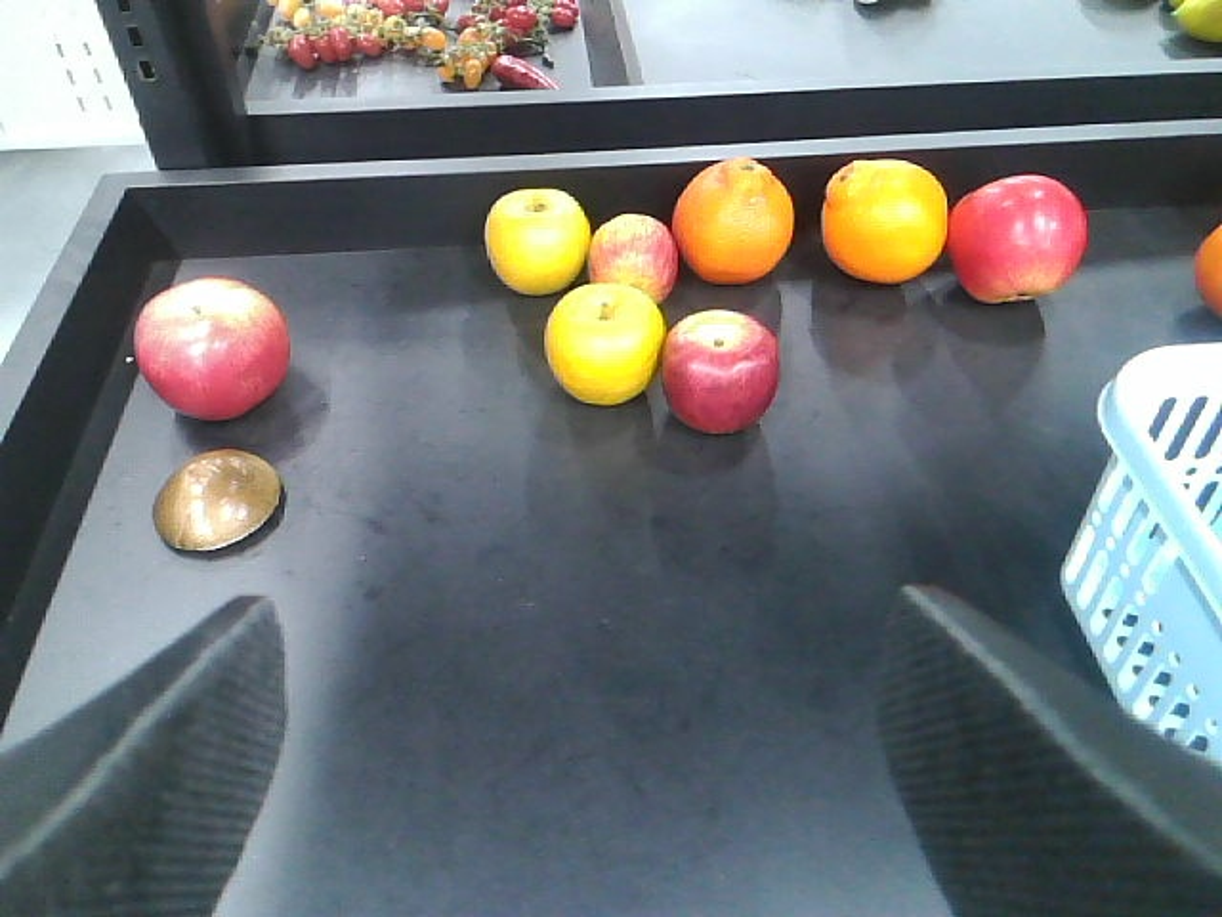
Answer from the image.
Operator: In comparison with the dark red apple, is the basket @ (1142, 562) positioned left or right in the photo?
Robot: right
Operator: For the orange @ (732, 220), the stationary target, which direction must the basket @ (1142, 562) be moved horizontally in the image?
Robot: left
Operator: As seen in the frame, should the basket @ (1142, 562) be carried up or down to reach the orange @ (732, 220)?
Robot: up
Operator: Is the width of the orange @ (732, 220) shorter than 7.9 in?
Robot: Yes.
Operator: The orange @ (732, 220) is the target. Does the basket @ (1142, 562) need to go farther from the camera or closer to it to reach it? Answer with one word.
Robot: farther
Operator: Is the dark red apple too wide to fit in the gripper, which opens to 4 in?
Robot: No.
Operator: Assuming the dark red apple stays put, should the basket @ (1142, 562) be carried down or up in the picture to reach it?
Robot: up
